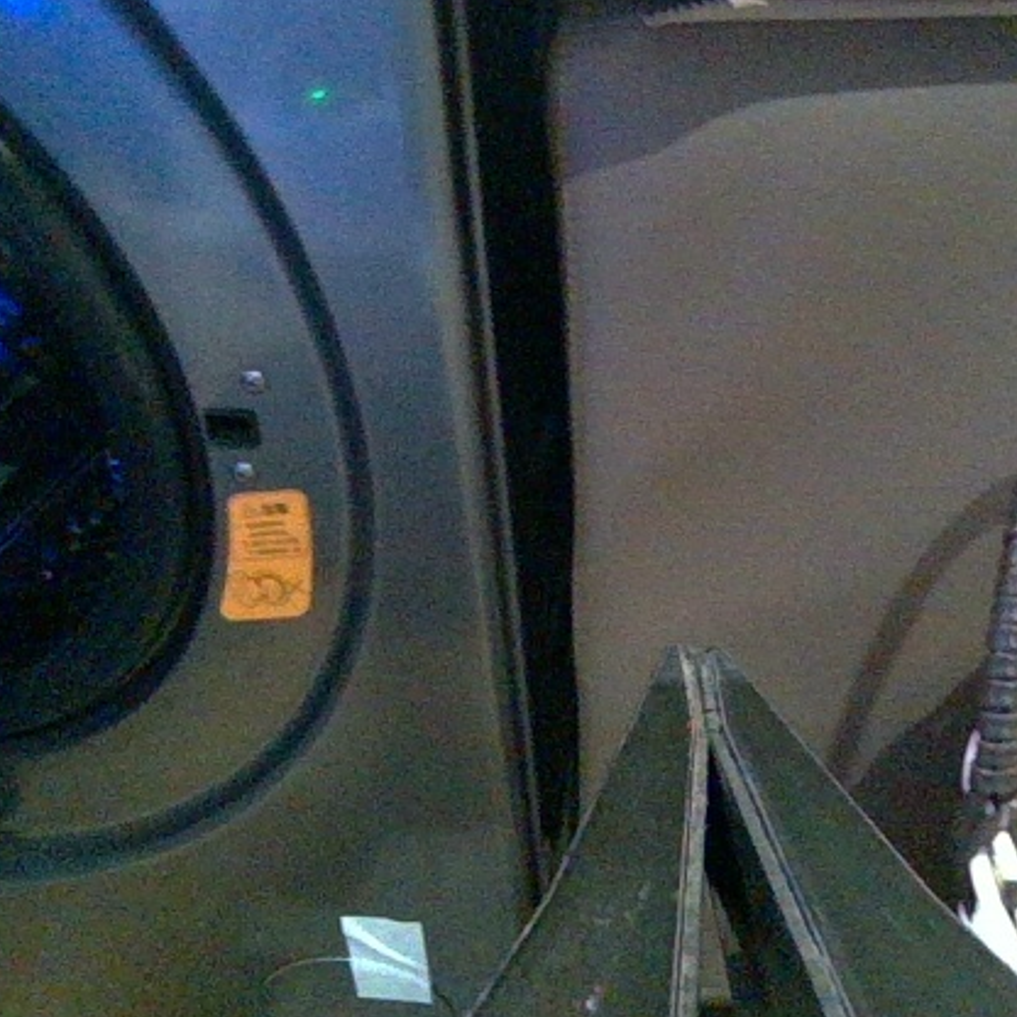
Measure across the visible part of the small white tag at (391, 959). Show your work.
True span: about 4.2 cm
Opposite edges: (348, 959), (426, 959)
Span in the image = 426 - 348 = 78 px
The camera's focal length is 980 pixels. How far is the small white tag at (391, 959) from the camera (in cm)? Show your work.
Depth = focal length * true span / span in the image = 980 * 4.2 / 78 = 52.8 cm
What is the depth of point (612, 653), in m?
0.41
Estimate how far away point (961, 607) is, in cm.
37.3
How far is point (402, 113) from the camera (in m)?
0.28
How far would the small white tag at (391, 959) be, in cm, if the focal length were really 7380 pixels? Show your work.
Depth = focal length * true span / span in the image = 7380 * 4.2 / 78 = 397.4 cm
